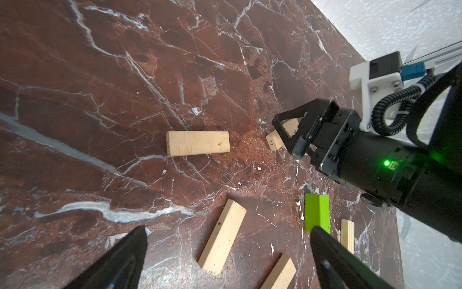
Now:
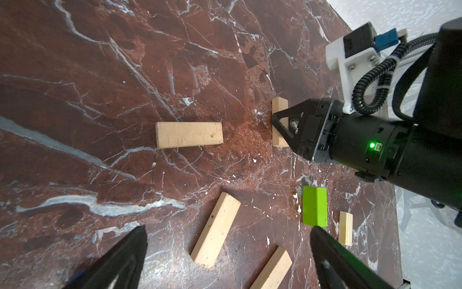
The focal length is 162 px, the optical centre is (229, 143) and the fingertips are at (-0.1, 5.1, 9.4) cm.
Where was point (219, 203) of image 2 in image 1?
[225, 210]
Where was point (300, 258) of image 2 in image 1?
[304, 266]
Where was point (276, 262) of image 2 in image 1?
[281, 270]
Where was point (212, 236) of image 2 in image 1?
[219, 243]
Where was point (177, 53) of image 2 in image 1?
[187, 65]
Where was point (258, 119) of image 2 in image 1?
[262, 128]
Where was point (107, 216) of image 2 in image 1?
[119, 222]
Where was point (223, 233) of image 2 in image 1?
[230, 240]
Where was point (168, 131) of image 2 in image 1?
[179, 140]
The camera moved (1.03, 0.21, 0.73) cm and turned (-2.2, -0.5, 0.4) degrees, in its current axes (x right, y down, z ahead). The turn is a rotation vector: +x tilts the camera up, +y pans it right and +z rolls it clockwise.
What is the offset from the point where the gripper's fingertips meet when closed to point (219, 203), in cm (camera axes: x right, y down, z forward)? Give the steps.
In image 1: (225, 210)
Lens distortion: small
Without the rotation = (225, 210) rotated by (2.2, 0.5, -0.4) degrees = (227, 203)
Disparity in x = 227 − 219 = 8 px, too small to triangulate
Estimated depth ≈ 19.9 cm
Right of the camera ≈ -1.3 cm
Down from the camera ≈ 6.8 cm
From the fingertips = (right, down, depth) − fingertips = (-1.3, 6.8, 19.9) − (-0.1, 5.1, 9.4) = (-1.2, 1.7, 10.5) cm
Would the fingertips close on that exact spot? no
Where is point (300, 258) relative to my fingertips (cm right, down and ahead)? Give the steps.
In image 1: (304, 266)
Lens distortion: small
Without the rotation = (304, 266) rotated by (2.2, 0.5, -0.4) degrees = (304, 256)
Disparity in x = 304 − 300 = 4 px, too small to triangulate
Estimated depth ≈ 27.7 cm
Right of the camera ≈ 12.2 cm
Down from the camera ≈ 18.2 cm
From the fingertips = (right, down, depth) − fingertips = (12.2, 18.2, 27.7) − (-0.1, 5.1, 9.4) = (12.3, 13.1, 18.3) cm
Would the fingertips close on that exact spot? no
